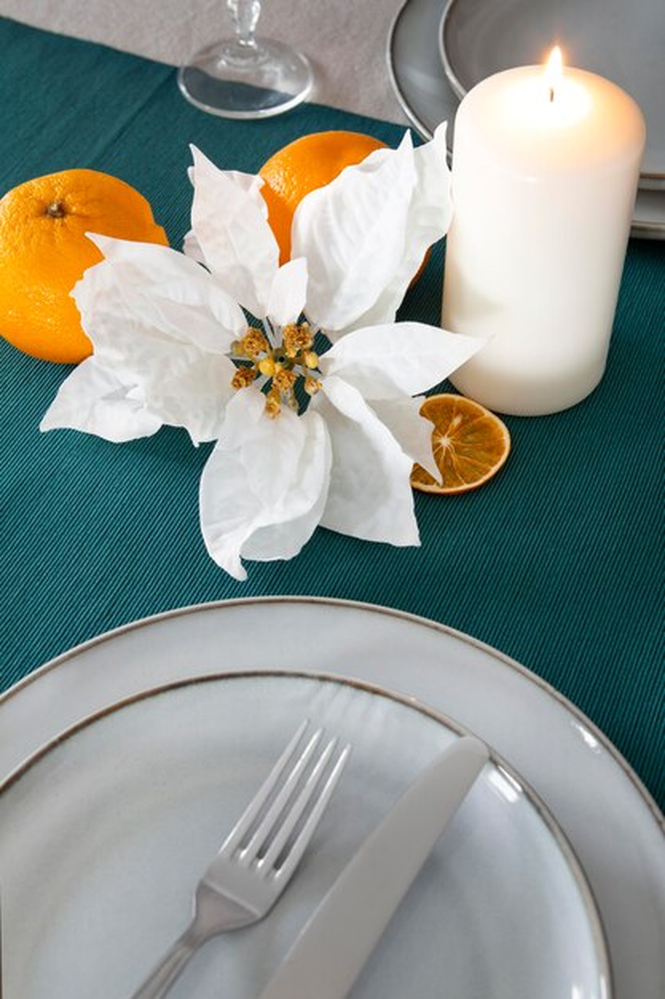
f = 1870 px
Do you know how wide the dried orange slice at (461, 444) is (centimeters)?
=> roughly 3.4cm
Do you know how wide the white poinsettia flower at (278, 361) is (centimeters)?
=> roughly 14.6cm
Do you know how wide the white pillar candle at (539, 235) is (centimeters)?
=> roughly 5.8cm
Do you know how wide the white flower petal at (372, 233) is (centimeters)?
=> roughly 4.4cm
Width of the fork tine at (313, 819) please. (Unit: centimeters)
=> Around 0.3cm, I'd say.
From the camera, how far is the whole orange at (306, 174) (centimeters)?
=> Estimated at 68.4cm.
